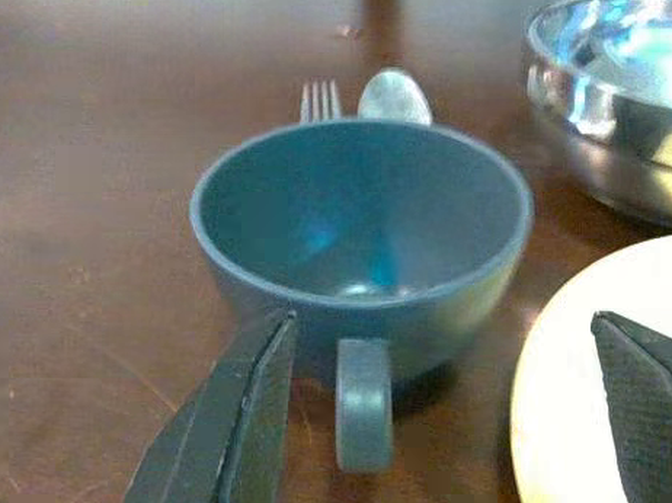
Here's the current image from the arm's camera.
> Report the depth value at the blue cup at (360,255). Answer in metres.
Approx. 0.240 metres
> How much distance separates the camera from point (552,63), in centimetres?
Approx. 25.6 centimetres
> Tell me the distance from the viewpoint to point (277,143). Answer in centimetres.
Approx. 22.3 centimetres
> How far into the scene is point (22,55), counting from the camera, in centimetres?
Approx. 47.8 centimetres
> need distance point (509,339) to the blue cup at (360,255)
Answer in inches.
Approx. 2.7 inches
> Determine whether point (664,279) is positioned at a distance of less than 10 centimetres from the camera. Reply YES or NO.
NO
